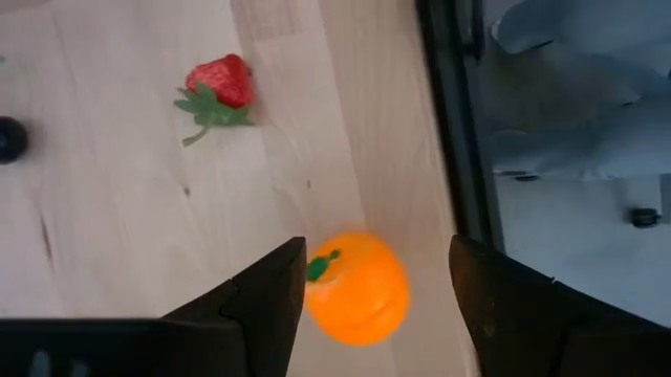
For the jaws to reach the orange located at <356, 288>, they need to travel 0.1 inches to the left, 1.5 inches down and 1.3 inches forward.
